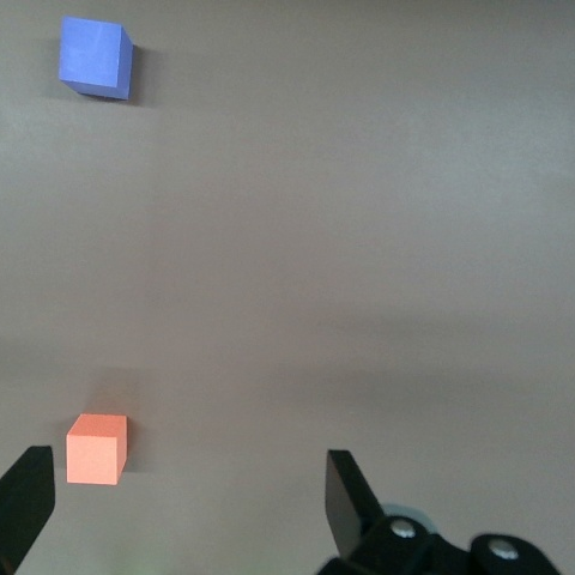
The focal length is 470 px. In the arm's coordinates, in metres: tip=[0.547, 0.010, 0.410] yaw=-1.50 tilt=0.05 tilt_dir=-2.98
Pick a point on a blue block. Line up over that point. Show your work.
Blue block: pixel (95, 48)
Going straight down, the gripper lands at: (210, 280)
Error right in the picture ≈ -0.112 m
Error up in the picture ≈ 0.249 m
Picture right, in the arm's axes = (cos(yaw), sin(yaw)) = (cos(-1.50), sin(-1.50)) = (0.071, -0.997)
Picture up, in the arm's axes = (-sin(yaw), cos(yaw)) = (0.997, 0.071)
Move = error right × picture right + error up × picture up = -0.112 × (0.071, -0.997) + 0.249 × (0.997, 0.071) = (0.240, 0.129) m
New position = tip + move = (0.547, 0.010) + (0.240, 0.129) = (0.787, 0.139) m
Distance to move = √(0.240² + 0.129²) = 0.272 m
Lined up before moving (within 0.02 m)? 0.272 ≥ 0.02, so no
